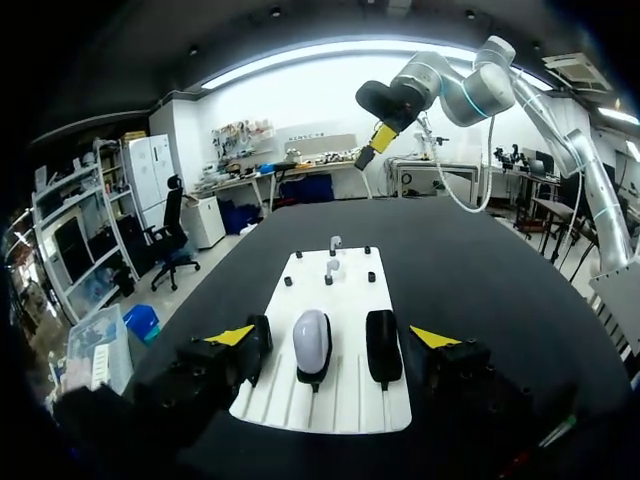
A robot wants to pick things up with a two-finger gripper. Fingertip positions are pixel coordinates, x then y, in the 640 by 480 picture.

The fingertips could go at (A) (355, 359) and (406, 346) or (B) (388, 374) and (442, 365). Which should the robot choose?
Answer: A

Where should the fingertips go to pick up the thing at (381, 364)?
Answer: [[354, 358], [409, 352]]

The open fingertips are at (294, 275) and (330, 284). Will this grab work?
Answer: No

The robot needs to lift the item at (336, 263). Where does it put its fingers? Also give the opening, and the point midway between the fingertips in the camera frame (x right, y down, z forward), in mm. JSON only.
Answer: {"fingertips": [[322, 276], [343, 279]], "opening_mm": 33, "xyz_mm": [-3, 37, 295]}

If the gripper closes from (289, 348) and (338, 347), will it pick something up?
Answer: Yes

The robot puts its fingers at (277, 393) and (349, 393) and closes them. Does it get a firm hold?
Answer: No

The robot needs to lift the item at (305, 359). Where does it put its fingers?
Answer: [[291, 341], [340, 343]]

